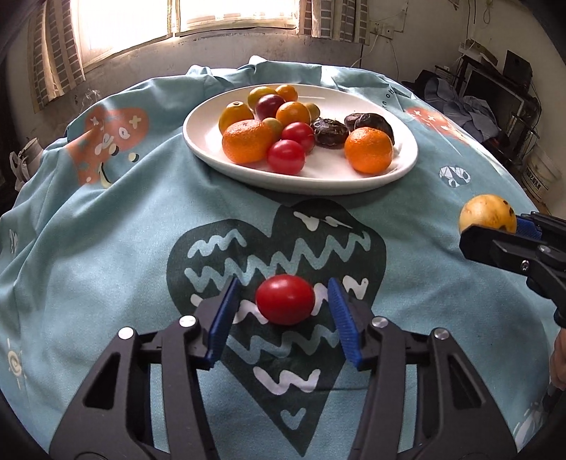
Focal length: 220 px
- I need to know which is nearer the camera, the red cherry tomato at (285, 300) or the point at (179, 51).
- the red cherry tomato at (285, 300)
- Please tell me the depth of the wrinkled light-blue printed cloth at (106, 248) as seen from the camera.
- 13.1cm
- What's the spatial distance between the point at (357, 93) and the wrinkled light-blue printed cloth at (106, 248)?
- 42.9cm
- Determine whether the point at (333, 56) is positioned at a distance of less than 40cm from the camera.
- no
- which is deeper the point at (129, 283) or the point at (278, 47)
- the point at (278, 47)
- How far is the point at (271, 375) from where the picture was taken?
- 9.5cm
